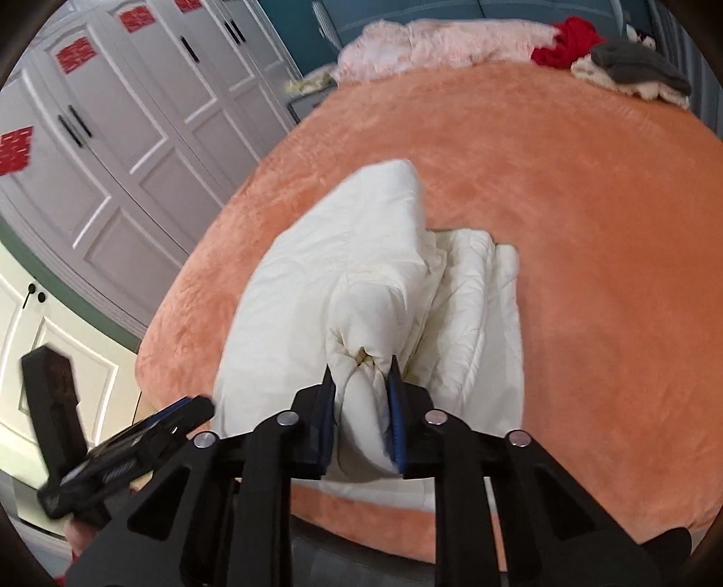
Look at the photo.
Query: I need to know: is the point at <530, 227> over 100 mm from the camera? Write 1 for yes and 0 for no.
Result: 1
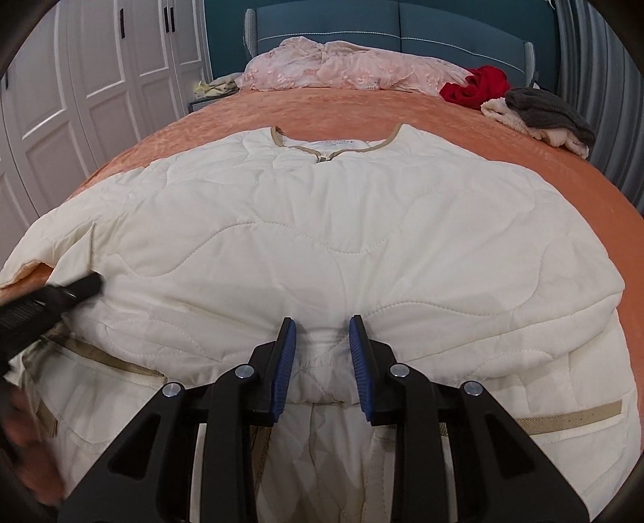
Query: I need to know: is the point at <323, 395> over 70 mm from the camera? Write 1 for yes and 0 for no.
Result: 1
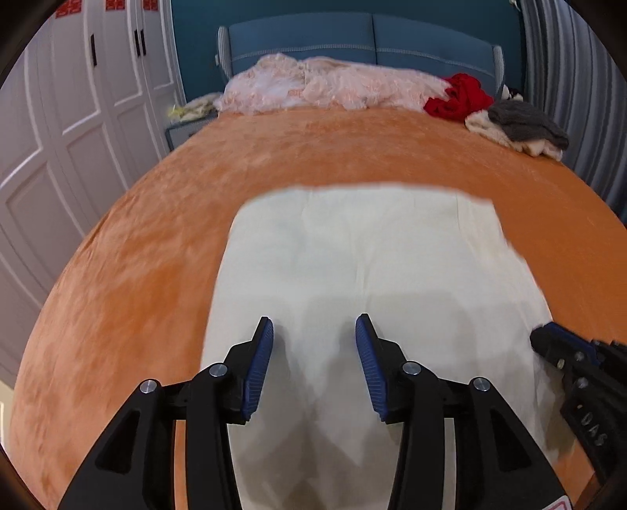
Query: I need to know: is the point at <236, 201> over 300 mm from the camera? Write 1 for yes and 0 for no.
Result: 1
